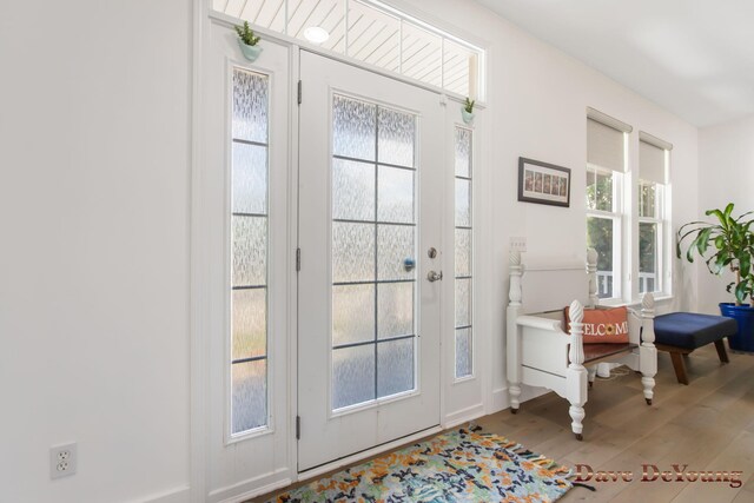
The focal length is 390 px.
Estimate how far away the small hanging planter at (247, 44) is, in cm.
168.3
